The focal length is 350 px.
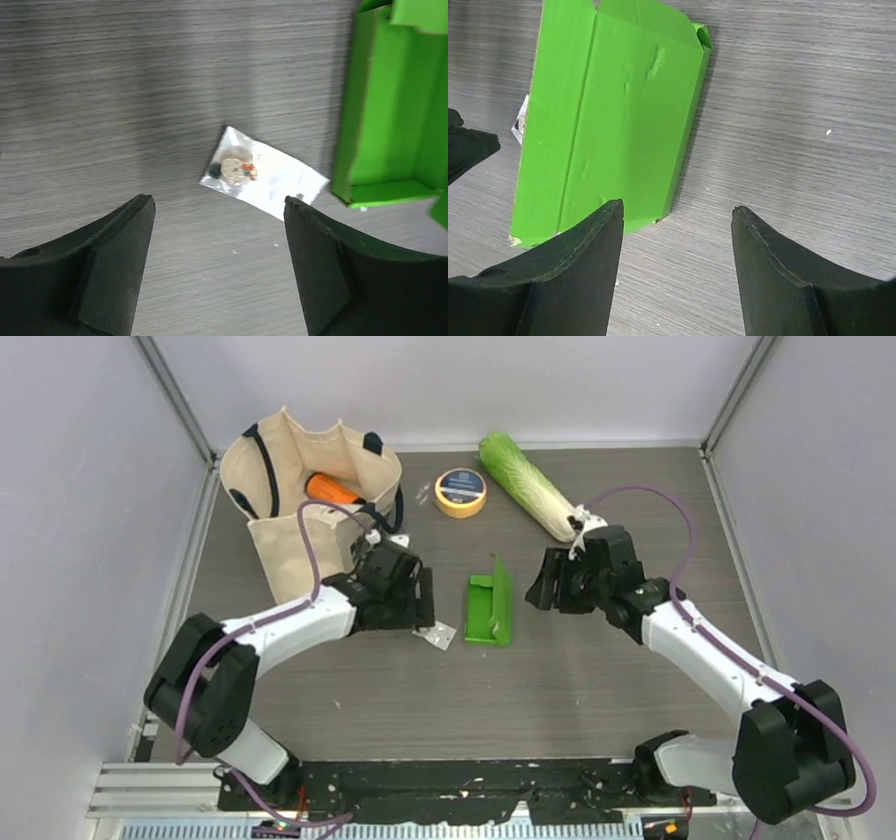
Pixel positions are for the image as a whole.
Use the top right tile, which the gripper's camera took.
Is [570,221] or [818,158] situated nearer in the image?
[570,221]

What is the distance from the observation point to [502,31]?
1.071 feet

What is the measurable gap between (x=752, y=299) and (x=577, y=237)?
56mm

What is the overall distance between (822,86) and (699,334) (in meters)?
0.207

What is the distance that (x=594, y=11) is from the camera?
0.526ft

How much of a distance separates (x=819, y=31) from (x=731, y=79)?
0.062 m

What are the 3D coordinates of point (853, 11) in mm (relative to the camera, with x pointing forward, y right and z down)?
(201, 108, -93)

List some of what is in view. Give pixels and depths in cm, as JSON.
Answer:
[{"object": "paper box", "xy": [610, 108], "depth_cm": 18.7}]

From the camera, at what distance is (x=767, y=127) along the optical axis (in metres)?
0.231

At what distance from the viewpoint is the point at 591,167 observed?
0.630ft

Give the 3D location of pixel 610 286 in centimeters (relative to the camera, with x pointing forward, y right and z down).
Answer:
(12.5, -2.2, 4.3)

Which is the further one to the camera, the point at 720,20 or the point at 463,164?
the point at 463,164

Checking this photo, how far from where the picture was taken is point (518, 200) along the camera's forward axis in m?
0.173

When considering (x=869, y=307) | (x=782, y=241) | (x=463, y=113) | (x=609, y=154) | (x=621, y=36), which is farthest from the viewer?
(x=463, y=113)

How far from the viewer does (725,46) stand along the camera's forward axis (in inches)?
9.33

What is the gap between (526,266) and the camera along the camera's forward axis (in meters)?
0.079

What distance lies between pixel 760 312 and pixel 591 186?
128 millimetres

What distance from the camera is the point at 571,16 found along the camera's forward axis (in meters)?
0.155
